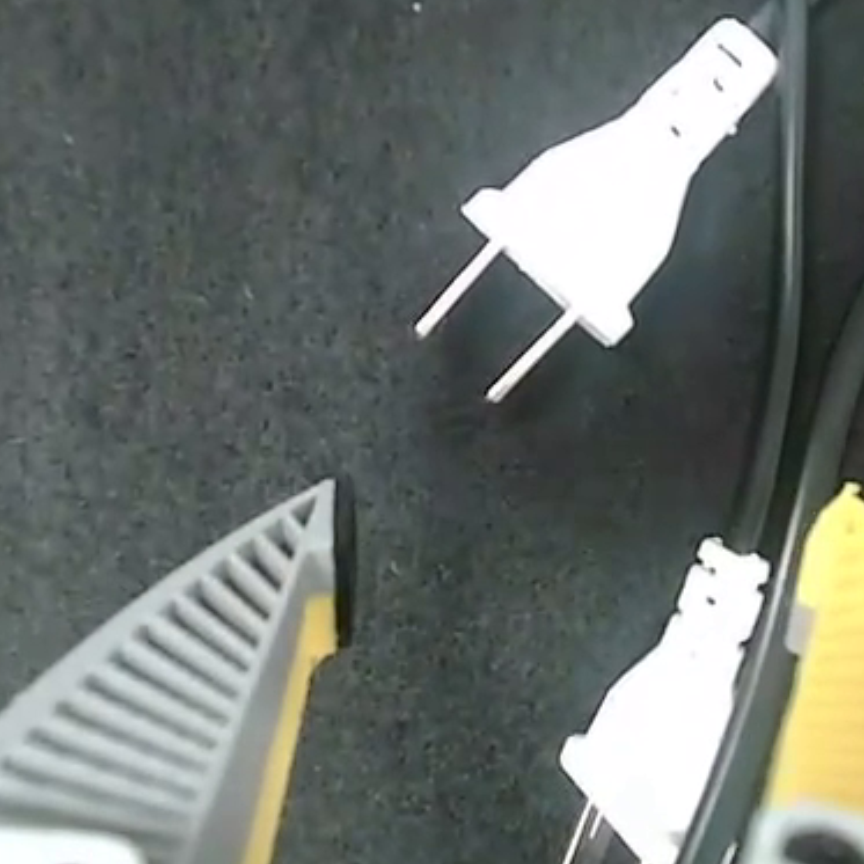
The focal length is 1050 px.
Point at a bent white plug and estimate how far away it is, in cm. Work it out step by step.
Location: (640, 765)
Endpoints: (602, 704), (716, 749)
Size in the image = √((716 - 602)² + (749 - 704)²) = 123 px
True size ≈ 1.5 cm
Depth = focal length × true size / size in the image = 1050 × 1.5 / 123 = 12.8 cm
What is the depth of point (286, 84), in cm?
13.1
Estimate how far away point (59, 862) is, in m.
0.07
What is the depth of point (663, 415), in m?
0.14
